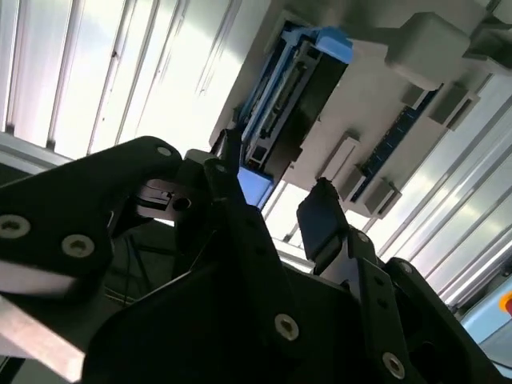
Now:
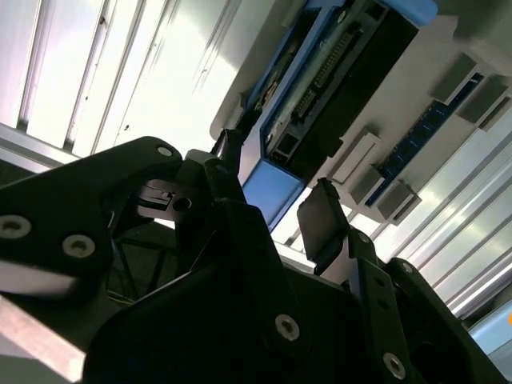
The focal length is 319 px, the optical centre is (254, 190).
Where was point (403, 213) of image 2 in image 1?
[386, 207]
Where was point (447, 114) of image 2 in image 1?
[416, 117]
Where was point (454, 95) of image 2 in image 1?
[420, 100]
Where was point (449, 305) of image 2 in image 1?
[443, 294]
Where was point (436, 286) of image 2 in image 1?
[429, 276]
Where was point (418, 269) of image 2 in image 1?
[411, 261]
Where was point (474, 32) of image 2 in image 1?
[397, 61]
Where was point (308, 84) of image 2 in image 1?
[272, 106]
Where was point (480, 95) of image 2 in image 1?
[447, 99]
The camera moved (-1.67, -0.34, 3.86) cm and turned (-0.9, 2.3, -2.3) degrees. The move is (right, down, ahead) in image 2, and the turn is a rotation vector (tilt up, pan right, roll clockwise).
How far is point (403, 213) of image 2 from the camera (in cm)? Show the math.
Same point in image 1: (386, 207)
Lens distortion: small
Without the rotation = (386, 207) rotated by (0.9, -2.3, 2.3) degrees = (370, 207)
Shift in x = 370 − 403 = -33 px
Pixels from centre = 370 − 254 = 116 px
Depth = (focal length × move right − pixels from centre × move ahead) / shift = (319 × (-1.67) − 116 × 3.86) / (-33) = (-532.73 − 447.76) / (-33) = -980.49 / (-33) = 29.7 cm
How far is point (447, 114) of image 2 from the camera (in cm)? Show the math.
Same point in image 1: (416, 117)
Lens distortion: small
Without the rotation = (416, 117) rotated by (0.9, -2.3, 2.3) degrees = (404, 119)
Shift in x = 404 − 447 = -43 px
Pixels from centre = 404 − 254 = 150 px
Depth = (focal length × move right − pixels from centre × move ahead) / shift = (319 × (-1.67) − 150 × 3.86) / (-43) = (-532.73 − 579) / (-43) = -1111.73 / (-43) = 25.9 cm
